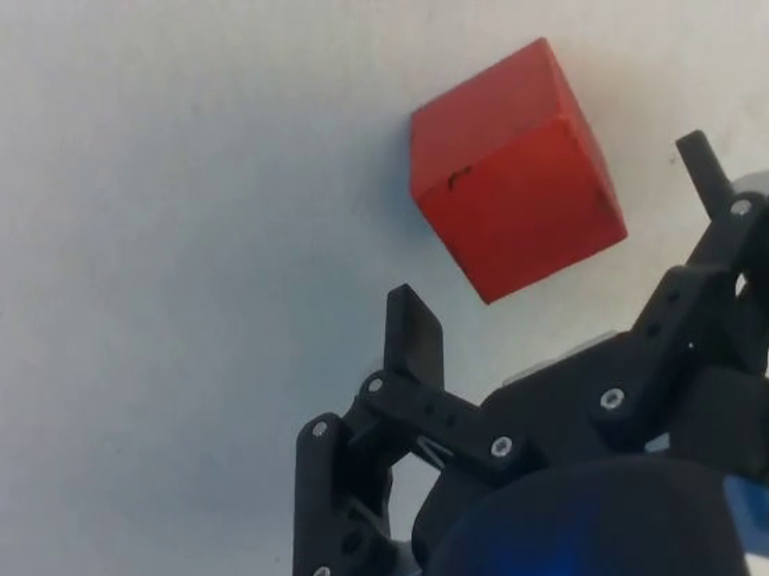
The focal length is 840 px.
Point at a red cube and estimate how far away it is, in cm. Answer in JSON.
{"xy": [515, 167], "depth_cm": 23.8}
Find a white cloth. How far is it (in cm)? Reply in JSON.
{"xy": [167, 210], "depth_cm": 30.4}
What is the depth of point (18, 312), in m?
0.33
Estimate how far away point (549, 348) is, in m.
0.35
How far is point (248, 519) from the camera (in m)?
0.42
